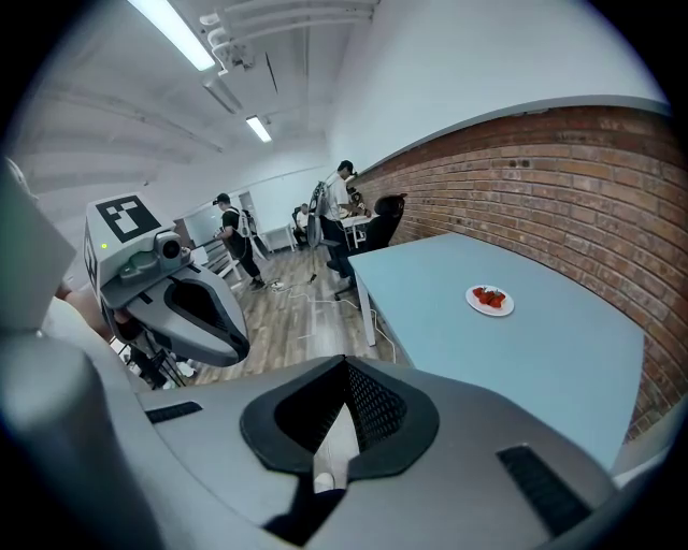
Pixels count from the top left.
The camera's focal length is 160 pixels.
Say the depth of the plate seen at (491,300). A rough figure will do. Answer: 0.4 meters
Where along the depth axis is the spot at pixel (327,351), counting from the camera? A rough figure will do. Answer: 1.2 meters
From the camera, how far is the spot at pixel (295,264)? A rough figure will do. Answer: 3.3 meters
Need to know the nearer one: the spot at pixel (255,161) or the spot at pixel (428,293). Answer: the spot at pixel (428,293)
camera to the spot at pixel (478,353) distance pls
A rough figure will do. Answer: 0.3 meters
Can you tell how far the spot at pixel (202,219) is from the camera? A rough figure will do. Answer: 3.6 meters
